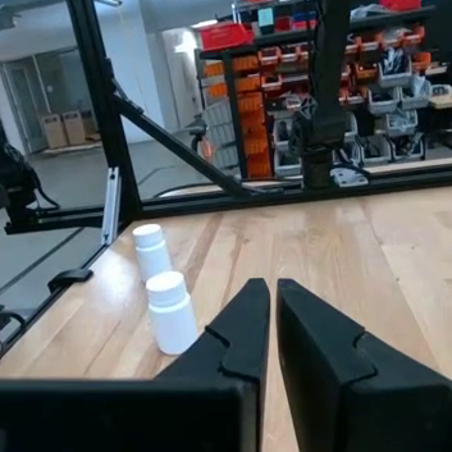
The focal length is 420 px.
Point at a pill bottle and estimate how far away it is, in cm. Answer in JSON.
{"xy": [151, 245], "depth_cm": 52.7}
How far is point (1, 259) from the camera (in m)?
2.958
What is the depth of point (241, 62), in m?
2.467
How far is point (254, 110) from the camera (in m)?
2.597
